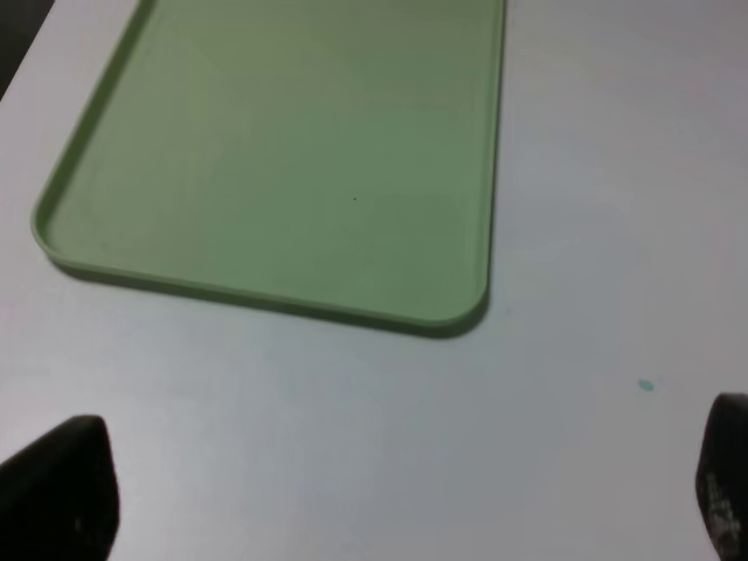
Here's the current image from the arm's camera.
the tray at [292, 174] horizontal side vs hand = left
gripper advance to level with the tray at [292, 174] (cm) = 34
